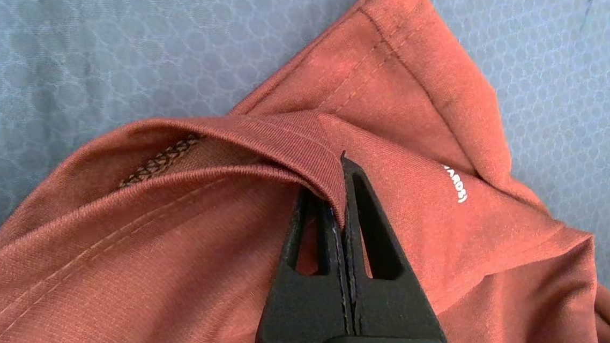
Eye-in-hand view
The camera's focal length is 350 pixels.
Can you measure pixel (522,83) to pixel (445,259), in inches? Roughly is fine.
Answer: about 4 in
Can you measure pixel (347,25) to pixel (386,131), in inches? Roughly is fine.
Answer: about 2 in
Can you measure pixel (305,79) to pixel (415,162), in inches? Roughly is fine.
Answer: about 2 in
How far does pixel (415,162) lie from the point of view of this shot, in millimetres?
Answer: about 140 mm
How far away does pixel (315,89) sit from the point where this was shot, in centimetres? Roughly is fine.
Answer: about 14 cm
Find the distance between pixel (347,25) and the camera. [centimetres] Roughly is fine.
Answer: about 14 cm
